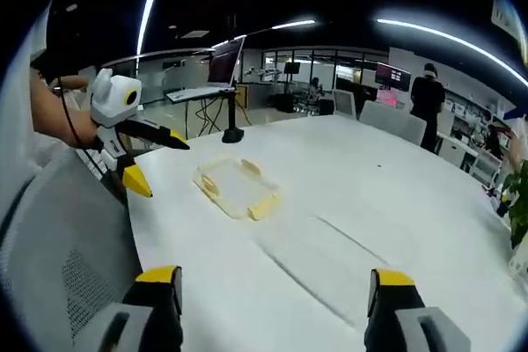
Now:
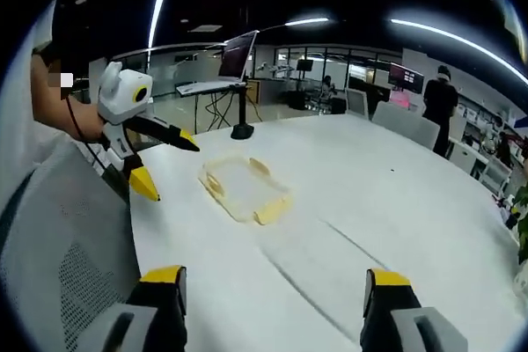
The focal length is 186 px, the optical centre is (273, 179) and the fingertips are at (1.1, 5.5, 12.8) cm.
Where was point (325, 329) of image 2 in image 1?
[327, 317]
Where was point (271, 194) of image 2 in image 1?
[263, 192]
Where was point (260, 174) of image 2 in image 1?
[251, 174]
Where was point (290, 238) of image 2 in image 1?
[284, 232]
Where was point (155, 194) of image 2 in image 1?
[147, 190]
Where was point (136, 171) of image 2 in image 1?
[129, 168]
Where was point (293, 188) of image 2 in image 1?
[283, 186]
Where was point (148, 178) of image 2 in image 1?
[140, 175]
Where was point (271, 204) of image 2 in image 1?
[263, 200]
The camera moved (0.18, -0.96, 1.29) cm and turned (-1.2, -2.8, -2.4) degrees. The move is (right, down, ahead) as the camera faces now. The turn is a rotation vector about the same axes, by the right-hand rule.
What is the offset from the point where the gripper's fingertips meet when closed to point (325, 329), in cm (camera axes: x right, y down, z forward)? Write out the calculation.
In image 1: (327, 317)
Lens distortion: too large to triangulate
Depth by eye ≈ 13.9 cm
Right of the camera ≈ 5.3 cm
Down from the camera ≈ 15.4 cm
From the fingertips = (right, down, depth) - fingertips = (5.3, 15.4, 13.9) - (1.1, 5.5, 12.8) = (4.2, 9.9, 1.1) cm
Would closing now pinch that exact spot? no
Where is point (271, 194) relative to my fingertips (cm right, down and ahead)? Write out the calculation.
In image 1: (263, 192)
Lens distortion: small
Without the rotation = (263, 192) rotated by (1.2, 2.8, 2.4) degrees = (272, 188)
Disparity in y = 188 - 194 = -6 px, too small to triangulate
Depth by eye ≈ 32.3 cm
Right of the camera = (x - centre x) × depth / focal length = (271 - 273) × 32.3 / 186 = -0.3 cm
Down from the camera = (y - centre y) × depth / focal length = (194 - 179) × 32.3 / 186 = 2.6 cm
From the fingertips = (right, down, depth) - fingertips = (-0.3, 2.6, 32.3) - (1.1, 5.5, 12.8) = (-1.4, -2.9, 19.5) cm
Would closing now pinch that exact spot? no
